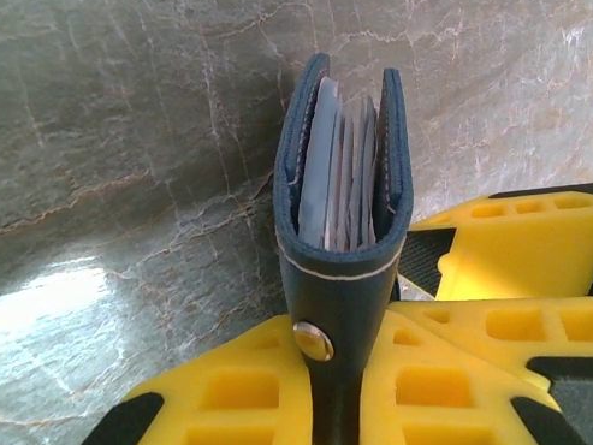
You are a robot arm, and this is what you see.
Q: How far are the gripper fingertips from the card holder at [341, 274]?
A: 4.1 cm.
